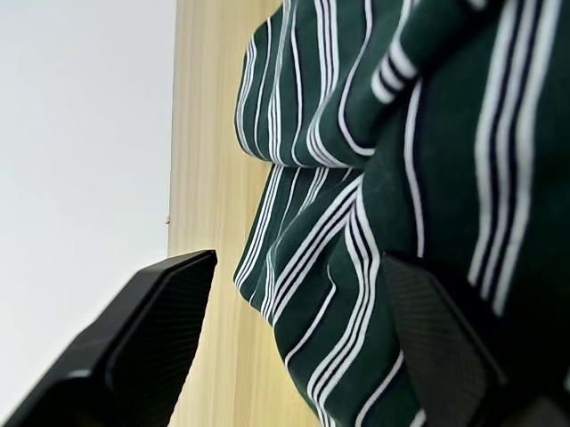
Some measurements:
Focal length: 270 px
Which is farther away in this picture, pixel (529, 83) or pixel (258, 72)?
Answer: Looks like pixel (258, 72).
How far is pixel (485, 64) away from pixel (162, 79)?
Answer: About 0.628 metres, straight-line.
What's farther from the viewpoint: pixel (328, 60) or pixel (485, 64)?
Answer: Pixel (328, 60) is the more distant one.
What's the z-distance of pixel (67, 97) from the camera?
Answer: It's 0.480 metres away.
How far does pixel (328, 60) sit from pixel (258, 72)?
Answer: ~0.075 metres
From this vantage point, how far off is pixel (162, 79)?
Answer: Somewhere near 0.547 metres.
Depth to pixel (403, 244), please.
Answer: 0.083 metres.
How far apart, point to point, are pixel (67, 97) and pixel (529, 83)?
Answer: Best guess: 0.650 metres.
